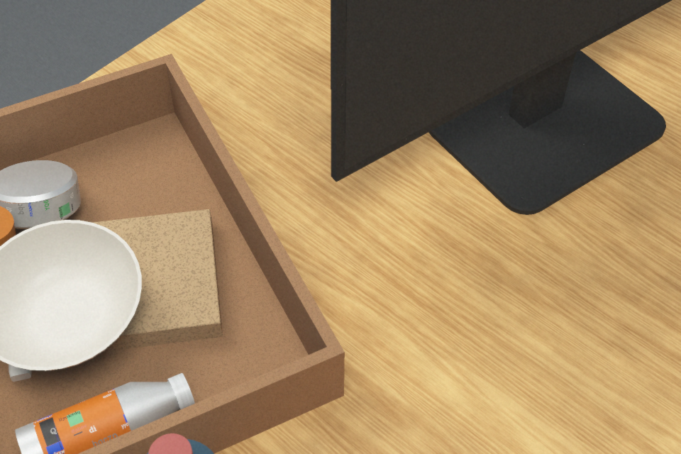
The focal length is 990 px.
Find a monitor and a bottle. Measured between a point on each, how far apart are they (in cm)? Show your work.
Monitor: pixel (471, 62), depth: about 89.0 cm
Bottle: pixel (104, 417), depth: about 80.1 cm
Offset in the image plane: about 43.1 cm
Depth offset = 89.0 - 80.1 = 8.9 cm
Straight-line distance = sqrt(offset in the image plane^2 + depth offset^2) = sqrt(43.1^2 + 8.9^2) = 44.0 cm
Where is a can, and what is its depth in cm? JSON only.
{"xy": [39, 192], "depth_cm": 93.3}
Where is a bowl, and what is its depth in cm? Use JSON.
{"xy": [64, 294], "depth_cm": 89.3}
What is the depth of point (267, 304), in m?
0.926
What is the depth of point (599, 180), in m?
1.026
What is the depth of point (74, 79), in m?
2.090
